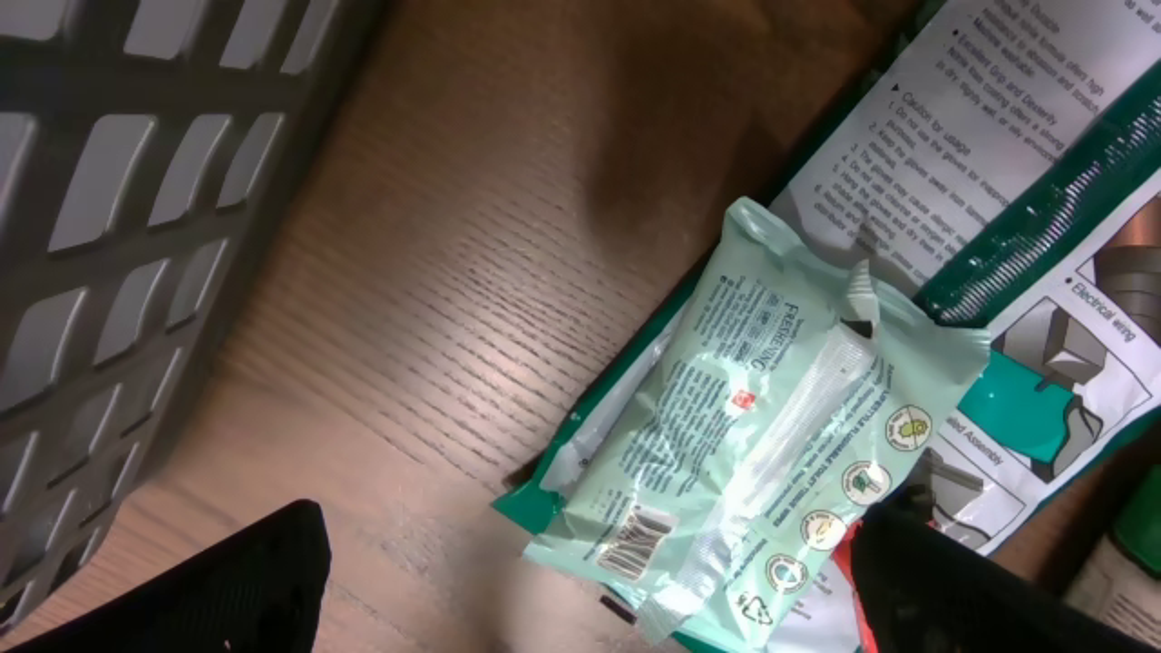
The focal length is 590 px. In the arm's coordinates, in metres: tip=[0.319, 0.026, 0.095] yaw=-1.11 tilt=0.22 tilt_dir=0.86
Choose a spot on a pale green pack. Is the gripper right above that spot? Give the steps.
Pale green pack: pixel (784, 414)
Where the gripper would land: (610, 349)
Error right in the picture ≈ 0.050 m
Error up in the picture ≈ -0.006 m
Picture right, in the arm's axes = (cos(yaw), sin(yaw)) = (cos(-1.11), sin(-1.11)) = (0.445, -0.896)
Picture up, in the arm's axes = (-sin(yaw), cos(yaw)) = (0.896, 0.445)
Move = error right × picture right + error up × picture up = 0.050 × (0.445, -0.896) + (-0.006) × (0.896, 0.445) = (0.017, -0.047) m
New position = tip + move = (0.319, 0.026) + (0.017, -0.047) = (0.336, -0.021) m
Distance to move = √(0.017² + (-0.047)²) = 0.050 m
Lined up (within 0.02 m)? 0.050 ≥ 0.02, so no
